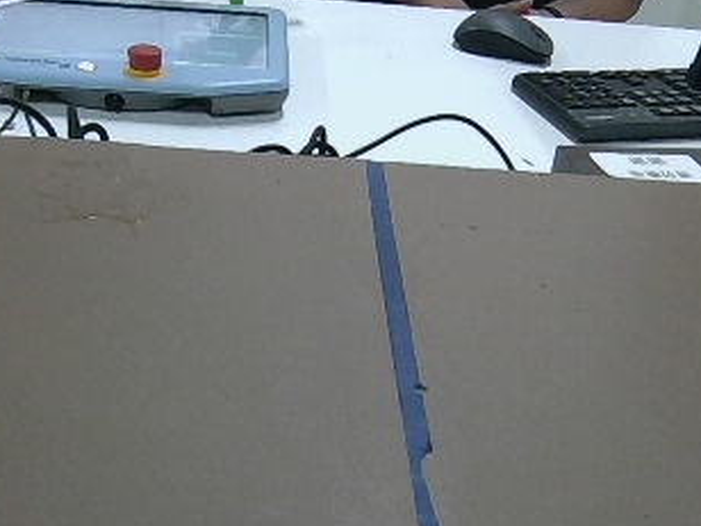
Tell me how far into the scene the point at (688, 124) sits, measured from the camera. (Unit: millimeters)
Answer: I'd estimate 996 mm.
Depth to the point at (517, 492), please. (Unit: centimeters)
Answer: Looks like 38.4 cm.
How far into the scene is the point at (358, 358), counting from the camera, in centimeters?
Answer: It's 45.0 cm away.
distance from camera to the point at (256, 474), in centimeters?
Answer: Estimated at 37.8 cm.
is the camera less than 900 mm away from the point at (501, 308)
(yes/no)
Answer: Yes
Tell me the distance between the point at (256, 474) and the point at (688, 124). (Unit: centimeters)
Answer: Close to 73.7 cm.
